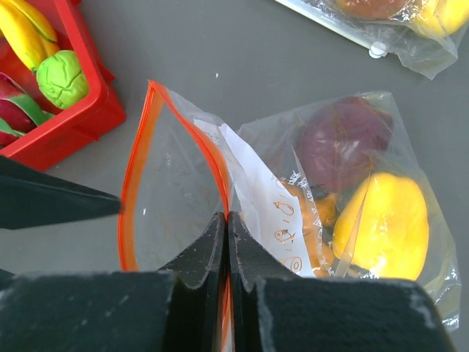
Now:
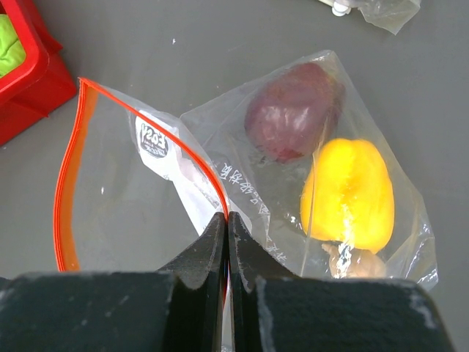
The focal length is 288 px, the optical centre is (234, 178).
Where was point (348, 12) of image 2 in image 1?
[384, 55]
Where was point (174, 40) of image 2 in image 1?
[217, 74]
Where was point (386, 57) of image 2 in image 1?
[422, 100]
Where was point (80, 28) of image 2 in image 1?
[132, 60]
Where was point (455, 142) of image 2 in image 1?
out of view
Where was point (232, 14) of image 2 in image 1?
[273, 53]
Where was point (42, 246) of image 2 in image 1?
[85, 260]
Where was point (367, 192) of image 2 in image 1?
[403, 234]
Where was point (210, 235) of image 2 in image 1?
on the gripper
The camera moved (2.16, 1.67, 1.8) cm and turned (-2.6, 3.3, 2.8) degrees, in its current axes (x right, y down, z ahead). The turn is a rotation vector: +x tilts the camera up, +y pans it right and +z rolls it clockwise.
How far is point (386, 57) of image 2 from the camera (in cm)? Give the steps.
In image 1: (422, 100)
Lens distortion: small
Without the rotation = (422, 100) rotated by (2.6, -3.3, -2.8) degrees = (397, 80)
Parallax in y = 80 - 57 = 23 px
Pixels from centre = 80 - 178 = -98 px
Depth = (focal length × move down - pixels from centre × move ahead) / parallax = (288 × 1.67 - (-98) × 1.8) / 23 = (480.96 - (-176.4)) / 23 = 657.36 / 23 = 28.6 cm
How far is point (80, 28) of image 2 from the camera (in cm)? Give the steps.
In image 1: (132, 60)
Lens distortion: small
Without the rotation = (132, 60) rotated by (2.6, -3.3, -2.8) degrees = (104, 47)
Parallax in x = 104 - 80 = 24 px
Pixels from centre = 104 - 234 = -130 px
Depth = (focal length × move right - pixels from centre × move ahead) / parallax = (288 × 2.16 - (-130) × 1.8) / 24 = (622.08 - (-234)) / 24 = 856.08 / 24 = 35.7 cm
